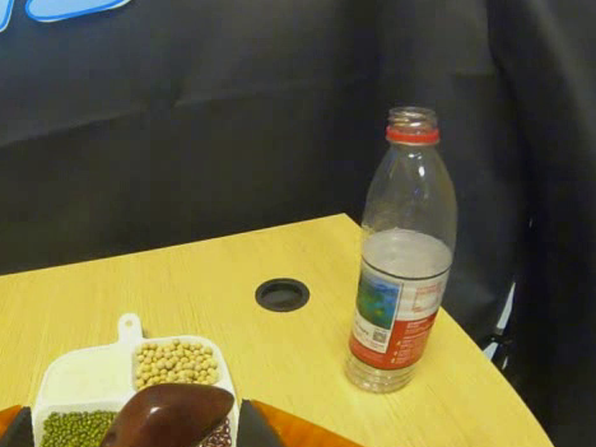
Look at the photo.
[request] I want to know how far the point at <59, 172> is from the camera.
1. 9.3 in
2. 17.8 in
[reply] 2.
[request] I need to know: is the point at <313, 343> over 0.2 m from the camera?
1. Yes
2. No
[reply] 1.
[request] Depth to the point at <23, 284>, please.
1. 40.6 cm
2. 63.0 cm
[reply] 1.
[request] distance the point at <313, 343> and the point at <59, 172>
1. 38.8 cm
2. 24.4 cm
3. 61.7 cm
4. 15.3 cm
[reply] 1.
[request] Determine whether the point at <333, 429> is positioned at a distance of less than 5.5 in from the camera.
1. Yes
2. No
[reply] 2.
